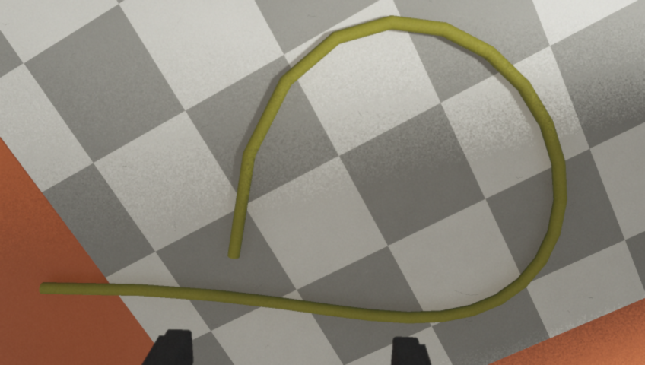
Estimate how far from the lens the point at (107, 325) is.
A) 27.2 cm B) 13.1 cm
A) 27.2 cm
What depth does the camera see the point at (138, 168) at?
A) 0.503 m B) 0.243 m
B) 0.243 m
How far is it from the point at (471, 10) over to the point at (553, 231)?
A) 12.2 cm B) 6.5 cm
A) 12.2 cm
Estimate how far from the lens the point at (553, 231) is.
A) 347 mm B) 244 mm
B) 244 mm
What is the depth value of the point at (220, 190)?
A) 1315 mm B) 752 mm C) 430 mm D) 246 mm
D) 246 mm
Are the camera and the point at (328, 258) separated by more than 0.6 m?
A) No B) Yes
A) No
